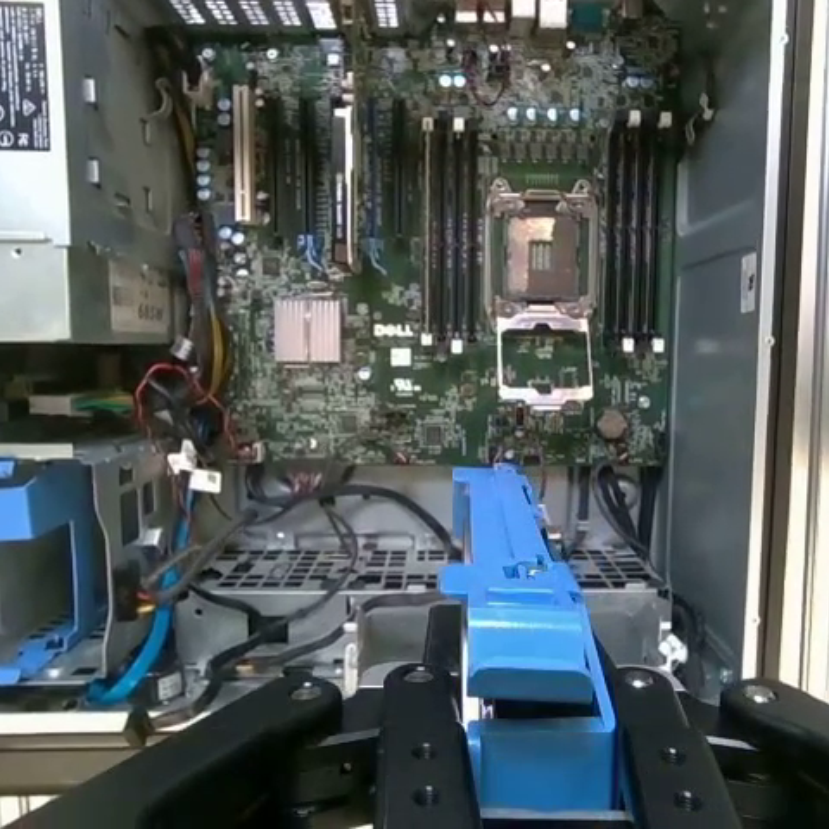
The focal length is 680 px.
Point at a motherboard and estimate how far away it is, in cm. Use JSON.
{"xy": [439, 206], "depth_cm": 45.5}
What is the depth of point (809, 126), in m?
0.316
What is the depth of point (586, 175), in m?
0.459
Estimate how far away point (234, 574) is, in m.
0.432
